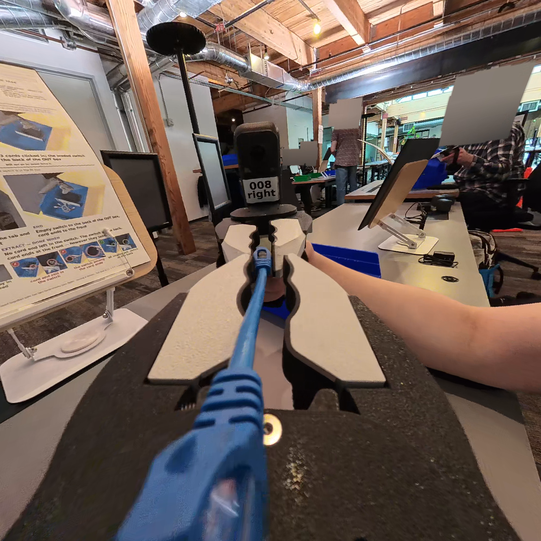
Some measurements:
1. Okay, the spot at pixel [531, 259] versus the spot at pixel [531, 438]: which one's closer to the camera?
spot at pixel [531, 438]
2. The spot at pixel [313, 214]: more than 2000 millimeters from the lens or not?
Yes.
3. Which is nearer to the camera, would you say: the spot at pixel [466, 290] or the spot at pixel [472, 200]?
spot at pixel [466, 290]
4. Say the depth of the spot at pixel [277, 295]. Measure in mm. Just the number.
258
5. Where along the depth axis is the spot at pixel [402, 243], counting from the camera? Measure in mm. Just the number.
912
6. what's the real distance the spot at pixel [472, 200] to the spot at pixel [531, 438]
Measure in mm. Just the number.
1499
